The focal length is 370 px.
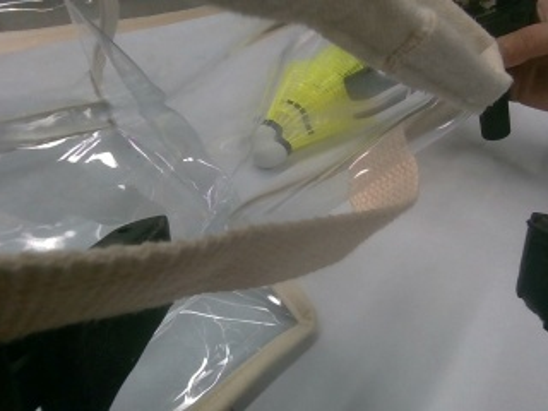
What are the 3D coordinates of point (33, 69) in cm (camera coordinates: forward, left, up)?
(35.0, 21.3, 12.1)

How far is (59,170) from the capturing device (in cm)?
25.5

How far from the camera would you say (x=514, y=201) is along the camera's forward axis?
0.896 feet

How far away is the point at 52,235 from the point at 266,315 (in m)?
0.129

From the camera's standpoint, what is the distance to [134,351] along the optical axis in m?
0.075

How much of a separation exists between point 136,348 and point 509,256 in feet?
0.789

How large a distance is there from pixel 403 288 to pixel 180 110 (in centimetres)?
23.1

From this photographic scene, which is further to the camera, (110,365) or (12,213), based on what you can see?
(12,213)

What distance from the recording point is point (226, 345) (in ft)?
0.563

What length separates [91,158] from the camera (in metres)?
0.267

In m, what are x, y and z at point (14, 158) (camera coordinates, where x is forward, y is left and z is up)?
(0.259, 0.169, 0.031)

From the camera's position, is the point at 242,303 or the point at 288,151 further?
the point at 288,151

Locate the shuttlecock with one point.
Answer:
(314, 95)

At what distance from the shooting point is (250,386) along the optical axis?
0.156m

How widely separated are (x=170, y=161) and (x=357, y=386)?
0.629 feet

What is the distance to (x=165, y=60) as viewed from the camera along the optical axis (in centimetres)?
39.2

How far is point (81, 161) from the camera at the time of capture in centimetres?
26.4

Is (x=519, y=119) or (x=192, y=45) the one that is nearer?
(x=519, y=119)
